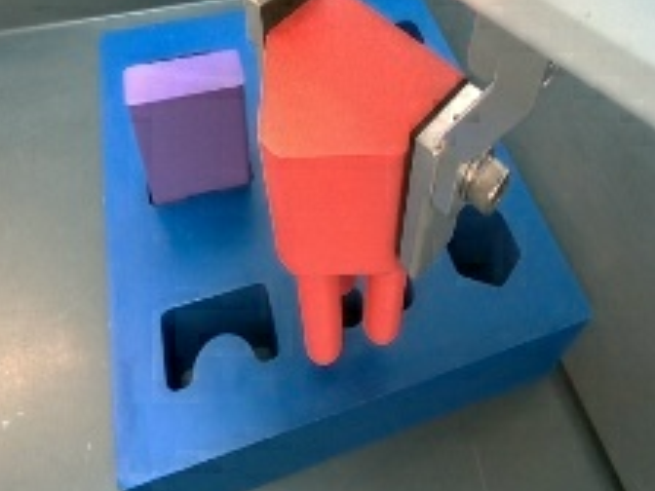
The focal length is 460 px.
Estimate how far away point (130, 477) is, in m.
0.180
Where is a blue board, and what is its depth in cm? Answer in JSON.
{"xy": [498, 311], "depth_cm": 22.7}
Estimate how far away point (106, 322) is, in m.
0.263
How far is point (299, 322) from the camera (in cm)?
21.6
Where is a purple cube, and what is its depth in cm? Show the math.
Position in the image: (188, 112)
Edge pixels: (139, 136), (245, 115)
Size in pixels = √((245 − 139)² + (136 − 115)²) = 108 px
Physical size ≈ 4.9 cm
Distance = focal length × physical size ÷ size in pixels = 460 × 4.9 ÷ 108 = 20.9 cm
